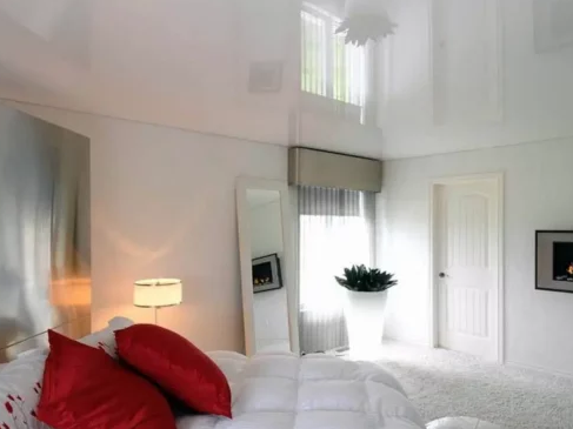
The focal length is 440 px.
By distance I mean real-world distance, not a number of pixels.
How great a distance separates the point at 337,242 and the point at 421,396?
2027mm

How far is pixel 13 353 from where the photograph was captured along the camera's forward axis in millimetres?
2076

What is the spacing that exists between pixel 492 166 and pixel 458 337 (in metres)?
1.94

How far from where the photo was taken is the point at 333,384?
1910 millimetres

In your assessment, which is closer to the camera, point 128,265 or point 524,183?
point 128,265

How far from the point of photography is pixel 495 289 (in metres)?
4.50

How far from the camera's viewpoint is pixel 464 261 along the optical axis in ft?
15.9

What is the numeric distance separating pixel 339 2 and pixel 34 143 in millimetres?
1883

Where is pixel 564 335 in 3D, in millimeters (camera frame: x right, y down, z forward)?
(2623, 1144, 4021)

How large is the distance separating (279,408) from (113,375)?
0.64 metres

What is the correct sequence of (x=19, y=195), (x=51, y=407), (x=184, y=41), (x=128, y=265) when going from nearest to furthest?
(x=51, y=407) → (x=19, y=195) → (x=184, y=41) → (x=128, y=265)

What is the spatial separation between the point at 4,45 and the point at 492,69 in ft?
10.7

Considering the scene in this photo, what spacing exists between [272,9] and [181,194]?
5.57ft

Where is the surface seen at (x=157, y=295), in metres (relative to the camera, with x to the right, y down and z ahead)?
(-0.88, 0.56, 3.02)

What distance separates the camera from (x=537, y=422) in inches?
118

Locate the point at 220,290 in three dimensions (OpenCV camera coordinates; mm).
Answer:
(-582, 686, 3937)

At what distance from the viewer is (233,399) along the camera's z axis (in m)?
1.81

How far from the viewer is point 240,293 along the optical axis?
408 centimetres

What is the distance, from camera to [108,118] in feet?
10.8

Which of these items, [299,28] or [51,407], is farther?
[299,28]

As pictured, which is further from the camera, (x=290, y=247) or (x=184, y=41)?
(x=290, y=247)

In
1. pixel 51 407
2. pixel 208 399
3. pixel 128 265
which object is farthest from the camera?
pixel 128 265

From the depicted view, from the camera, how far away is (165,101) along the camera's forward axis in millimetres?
3300
